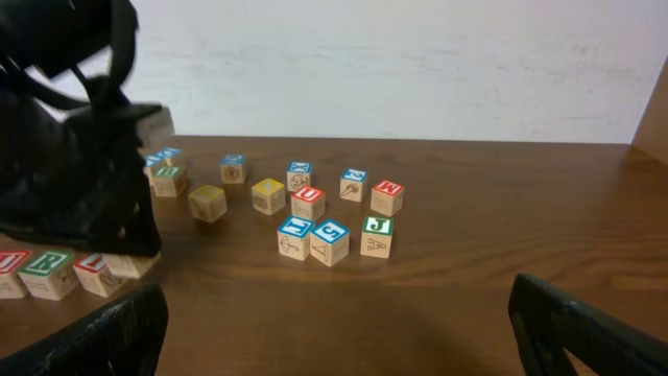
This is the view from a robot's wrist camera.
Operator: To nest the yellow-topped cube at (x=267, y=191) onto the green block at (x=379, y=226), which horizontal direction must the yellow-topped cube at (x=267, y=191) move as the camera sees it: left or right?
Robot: Right
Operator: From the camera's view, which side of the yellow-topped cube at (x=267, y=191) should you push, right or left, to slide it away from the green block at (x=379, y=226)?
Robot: Right
